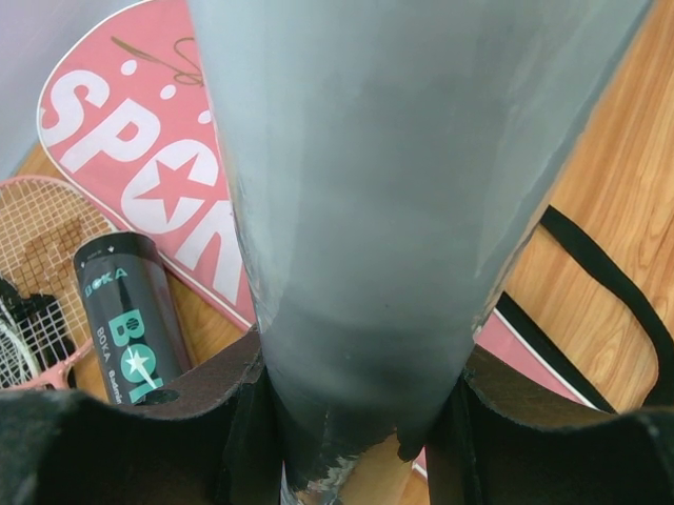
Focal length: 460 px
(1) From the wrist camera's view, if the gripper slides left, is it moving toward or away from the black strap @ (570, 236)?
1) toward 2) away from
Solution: 2)
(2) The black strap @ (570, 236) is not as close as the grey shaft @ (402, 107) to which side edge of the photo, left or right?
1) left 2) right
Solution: 1)
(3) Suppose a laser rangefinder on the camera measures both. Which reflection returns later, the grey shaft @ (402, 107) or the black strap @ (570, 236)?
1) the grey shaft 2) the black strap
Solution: 2)
